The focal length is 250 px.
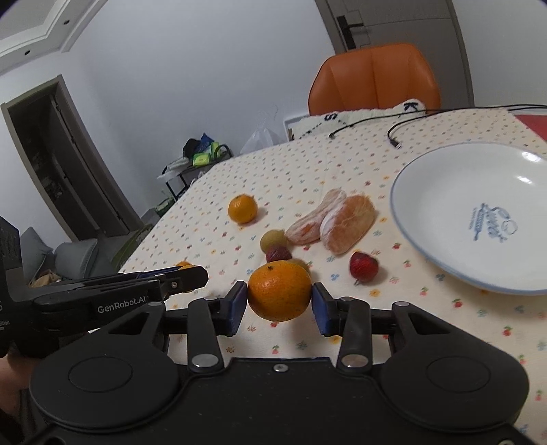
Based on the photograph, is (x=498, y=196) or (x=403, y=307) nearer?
(x=403, y=307)

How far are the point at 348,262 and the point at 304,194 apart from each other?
0.475 ft

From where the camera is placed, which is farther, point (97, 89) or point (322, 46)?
point (97, 89)

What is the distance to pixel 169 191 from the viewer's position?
212.1cm

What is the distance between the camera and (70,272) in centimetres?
113.1

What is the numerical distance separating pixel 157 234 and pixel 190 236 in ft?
0.336

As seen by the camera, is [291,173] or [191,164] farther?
[191,164]

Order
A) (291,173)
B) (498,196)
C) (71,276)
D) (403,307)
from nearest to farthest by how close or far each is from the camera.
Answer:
1. (403,307)
2. (498,196)
3. (291,173)
4. (71,276)

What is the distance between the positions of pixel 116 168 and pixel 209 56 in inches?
63.61

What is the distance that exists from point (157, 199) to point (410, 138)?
8.826ft

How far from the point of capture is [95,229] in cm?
289.7

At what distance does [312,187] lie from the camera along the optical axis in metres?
0.349

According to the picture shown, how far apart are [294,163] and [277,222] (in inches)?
6.78

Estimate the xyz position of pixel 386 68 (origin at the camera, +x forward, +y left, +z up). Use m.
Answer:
(0.688, -0.354, 0.527)

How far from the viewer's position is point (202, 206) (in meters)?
0.443

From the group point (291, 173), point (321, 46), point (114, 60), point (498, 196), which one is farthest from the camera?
point (114, 60)

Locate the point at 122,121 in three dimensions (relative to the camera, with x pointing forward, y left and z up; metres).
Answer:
(2.006, 1.558, 1.031)

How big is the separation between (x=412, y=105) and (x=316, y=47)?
107.2cm

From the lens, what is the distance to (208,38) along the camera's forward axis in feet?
4.634

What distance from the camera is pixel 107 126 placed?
2081mm

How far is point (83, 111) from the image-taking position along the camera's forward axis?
6.152 feet

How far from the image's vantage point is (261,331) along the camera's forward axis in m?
0.195

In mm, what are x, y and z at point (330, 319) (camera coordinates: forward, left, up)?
(94, -19, -37)
